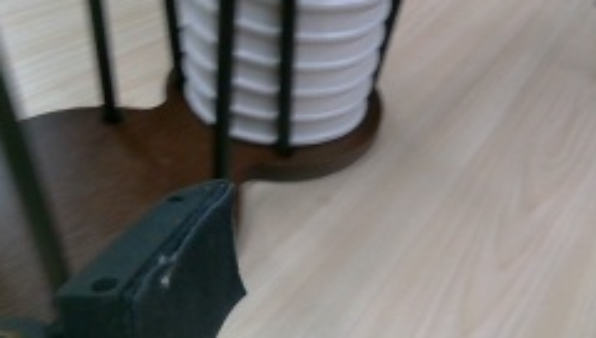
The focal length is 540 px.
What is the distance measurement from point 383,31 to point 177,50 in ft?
0.308

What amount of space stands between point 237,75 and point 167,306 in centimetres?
15.9

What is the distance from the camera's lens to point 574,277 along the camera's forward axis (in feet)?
0.736

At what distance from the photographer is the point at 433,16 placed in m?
0.386

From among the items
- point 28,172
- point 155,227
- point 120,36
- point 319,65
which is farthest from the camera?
point 120,36

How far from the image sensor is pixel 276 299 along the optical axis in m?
0.203

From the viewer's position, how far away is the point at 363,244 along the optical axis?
0.225 meters

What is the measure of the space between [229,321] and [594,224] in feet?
0.596

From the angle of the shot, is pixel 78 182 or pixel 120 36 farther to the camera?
pixel 120 36

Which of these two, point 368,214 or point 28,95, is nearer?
point 368,214

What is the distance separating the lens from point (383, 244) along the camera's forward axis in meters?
0.226

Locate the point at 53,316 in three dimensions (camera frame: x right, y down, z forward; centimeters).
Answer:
(-7.4, 4.5, 17.8)

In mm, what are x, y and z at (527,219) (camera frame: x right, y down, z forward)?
(111, 25, 246)

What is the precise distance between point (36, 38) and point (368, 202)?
0.194 meters

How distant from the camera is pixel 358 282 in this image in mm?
212

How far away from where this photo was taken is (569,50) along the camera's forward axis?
0.381 meters

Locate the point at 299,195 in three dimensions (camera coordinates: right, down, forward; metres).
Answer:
(0.001, 0.012, 0.242)

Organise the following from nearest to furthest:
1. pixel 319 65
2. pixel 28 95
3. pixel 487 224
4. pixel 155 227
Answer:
pixel 155 227 → pixel 319 65 → pixel 487 224 → pixel 28 95

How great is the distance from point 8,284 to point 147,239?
129 mm

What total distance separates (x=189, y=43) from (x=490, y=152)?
16.1 cm

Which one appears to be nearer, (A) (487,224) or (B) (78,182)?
(B) (78,182)

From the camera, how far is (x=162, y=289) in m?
0.075

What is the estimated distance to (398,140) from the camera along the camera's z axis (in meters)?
0.278
